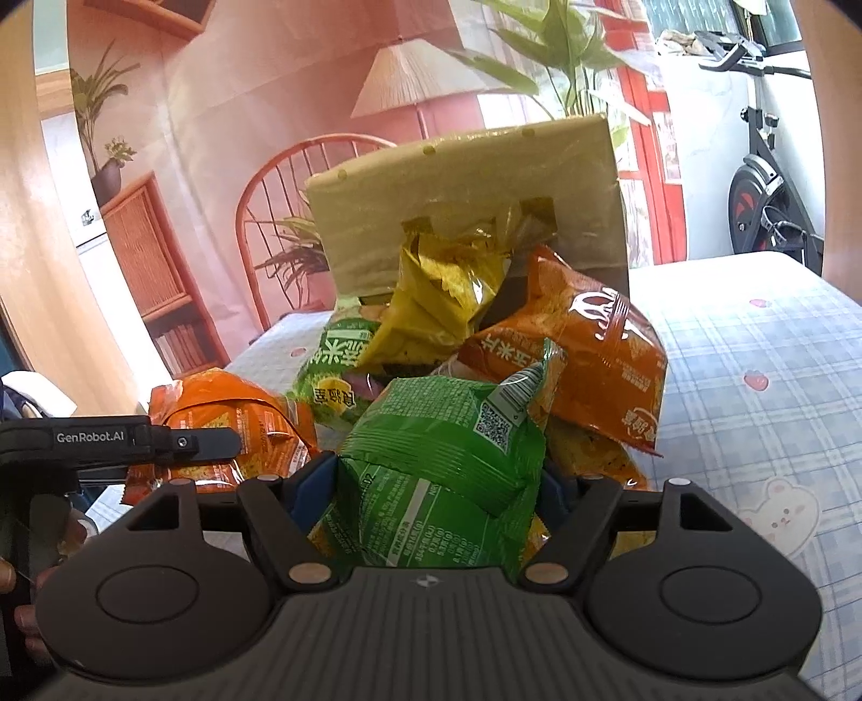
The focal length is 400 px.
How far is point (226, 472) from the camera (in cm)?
19.6
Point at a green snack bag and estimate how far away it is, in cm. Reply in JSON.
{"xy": [441, 463], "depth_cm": 10.8}
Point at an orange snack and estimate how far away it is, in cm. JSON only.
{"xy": [612, 385], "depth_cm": 20.2}
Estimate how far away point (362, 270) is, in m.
0.398
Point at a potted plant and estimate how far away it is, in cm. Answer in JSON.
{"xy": [106, 181], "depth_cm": 60.6}
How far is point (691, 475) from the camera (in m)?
0.208
